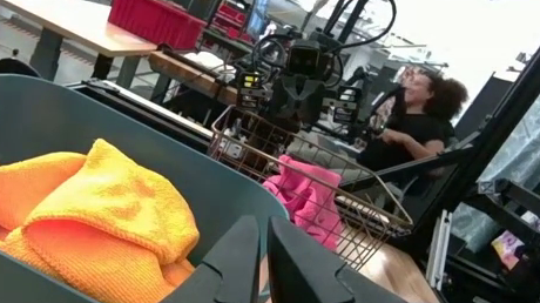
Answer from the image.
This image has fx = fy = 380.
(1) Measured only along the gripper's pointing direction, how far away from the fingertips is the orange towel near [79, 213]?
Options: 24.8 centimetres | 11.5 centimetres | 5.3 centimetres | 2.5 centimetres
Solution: 11.5 centimetres
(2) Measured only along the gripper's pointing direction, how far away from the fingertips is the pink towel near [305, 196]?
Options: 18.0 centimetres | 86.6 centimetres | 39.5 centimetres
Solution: 39.5 centimetres
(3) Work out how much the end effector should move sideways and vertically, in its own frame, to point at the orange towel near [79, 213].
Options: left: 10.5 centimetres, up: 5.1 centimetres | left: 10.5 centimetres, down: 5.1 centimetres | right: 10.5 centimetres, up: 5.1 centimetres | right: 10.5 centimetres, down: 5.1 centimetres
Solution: left: 10.5 centimetres, down: 5.1 centimetres
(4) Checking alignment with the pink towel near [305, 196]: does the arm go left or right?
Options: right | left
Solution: right
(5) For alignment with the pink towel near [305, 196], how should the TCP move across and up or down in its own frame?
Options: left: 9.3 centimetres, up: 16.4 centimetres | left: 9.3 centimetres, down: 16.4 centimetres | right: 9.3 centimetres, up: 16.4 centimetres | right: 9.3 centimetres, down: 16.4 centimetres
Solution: right: 9.3 centimetres, down: 16.4 centimetres
